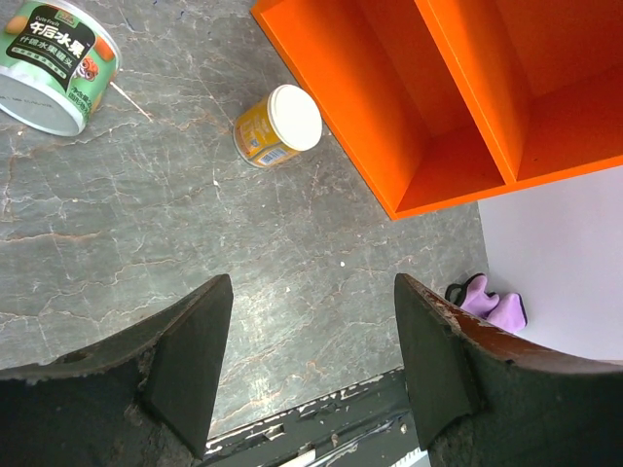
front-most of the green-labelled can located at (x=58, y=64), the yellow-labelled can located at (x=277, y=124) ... The green-labelled can
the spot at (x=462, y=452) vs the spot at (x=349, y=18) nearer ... The spot at (x=462, y=452)
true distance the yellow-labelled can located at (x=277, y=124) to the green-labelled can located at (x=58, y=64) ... 6.9 inches
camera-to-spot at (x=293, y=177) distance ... 18.1 inches
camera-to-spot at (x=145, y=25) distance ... 14.2 inches
